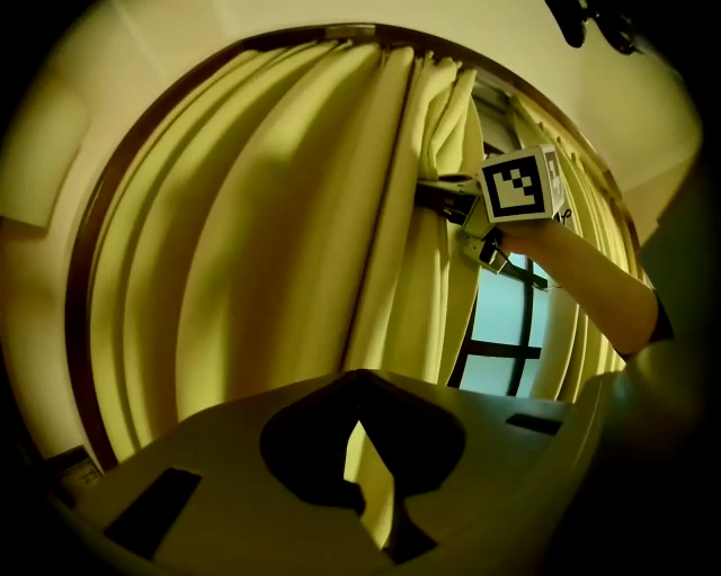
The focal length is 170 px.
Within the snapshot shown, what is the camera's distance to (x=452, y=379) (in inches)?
16.03

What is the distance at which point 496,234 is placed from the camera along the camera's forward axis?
0.188m

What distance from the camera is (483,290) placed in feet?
1.473

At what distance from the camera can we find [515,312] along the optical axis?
44.8cm

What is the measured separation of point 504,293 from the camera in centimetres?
45.5
